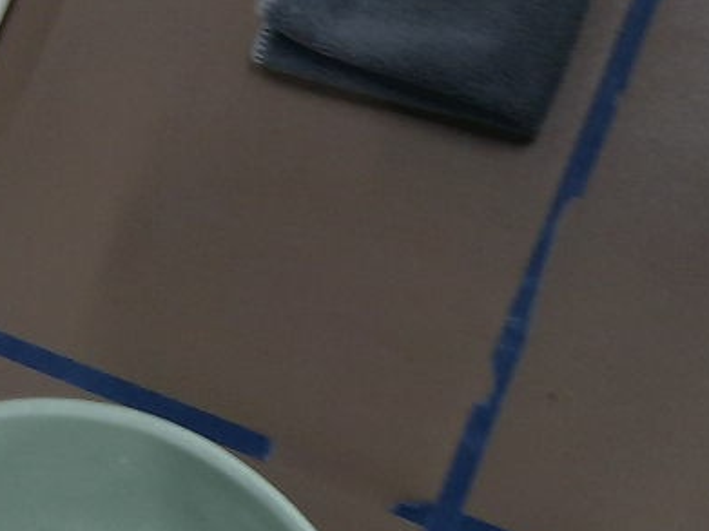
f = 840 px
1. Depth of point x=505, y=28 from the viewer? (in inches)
12.8 in.
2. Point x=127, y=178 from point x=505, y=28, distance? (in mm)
Approximately 165 mm.
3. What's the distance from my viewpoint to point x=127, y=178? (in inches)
Maybe 14.0 in.
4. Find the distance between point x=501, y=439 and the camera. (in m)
That's 0.312 m.
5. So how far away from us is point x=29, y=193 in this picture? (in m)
Depth: 0.361 m.
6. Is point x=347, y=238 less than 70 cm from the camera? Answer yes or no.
yes
